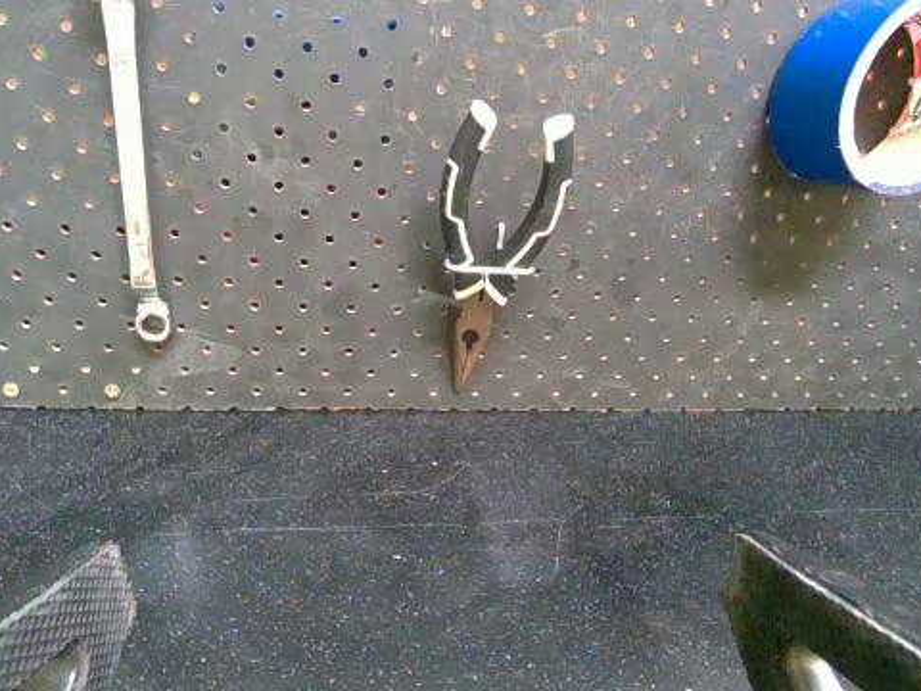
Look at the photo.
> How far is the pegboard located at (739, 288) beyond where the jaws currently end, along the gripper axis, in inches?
11.6 inches
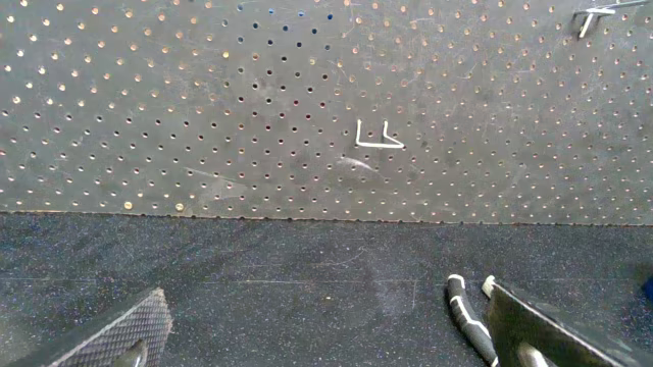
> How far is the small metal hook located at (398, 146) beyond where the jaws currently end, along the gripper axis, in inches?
9.2 inches
